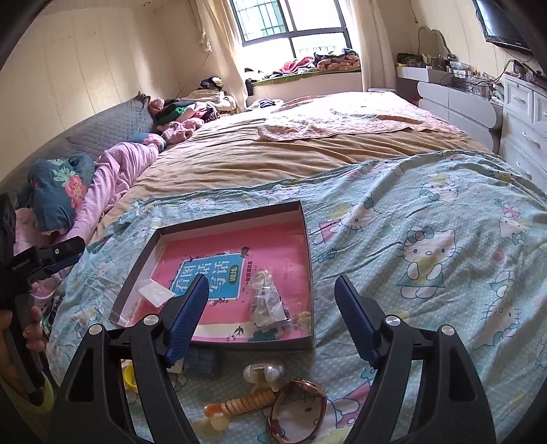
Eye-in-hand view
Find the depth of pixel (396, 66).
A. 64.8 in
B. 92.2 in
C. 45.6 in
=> A
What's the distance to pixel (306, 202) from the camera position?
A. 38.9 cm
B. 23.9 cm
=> A
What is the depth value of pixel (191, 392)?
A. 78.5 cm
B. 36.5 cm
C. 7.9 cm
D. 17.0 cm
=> D
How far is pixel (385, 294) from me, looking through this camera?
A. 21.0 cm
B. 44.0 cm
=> A
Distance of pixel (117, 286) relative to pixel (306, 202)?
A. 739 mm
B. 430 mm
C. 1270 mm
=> B
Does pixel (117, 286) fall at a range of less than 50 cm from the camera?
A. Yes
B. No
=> A
